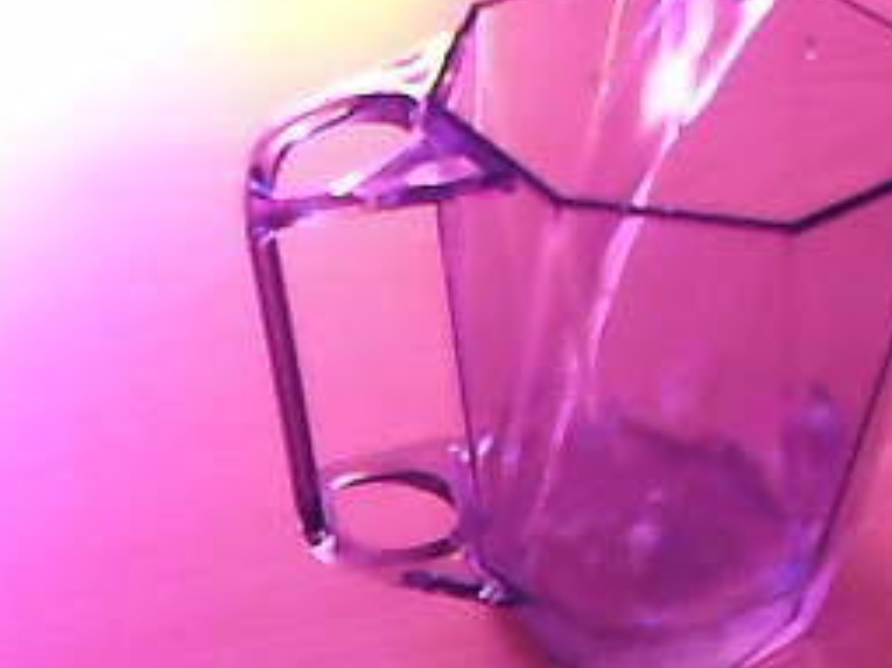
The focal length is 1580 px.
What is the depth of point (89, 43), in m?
0.45
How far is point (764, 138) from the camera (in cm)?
27.7
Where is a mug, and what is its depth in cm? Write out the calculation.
Pixel: (676, 327)
Edge pixels: (245, 191), (888, 383)
Size in the image = √((888 − 245)² + (383 − 191)²) = 671 px
Actual size ≈ 9.9 cm
Distance = focal length × actual size ÷ size in the image = 1580 × 9.9 ÷ 671 = 23.3 cm
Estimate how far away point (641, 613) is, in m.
0.26
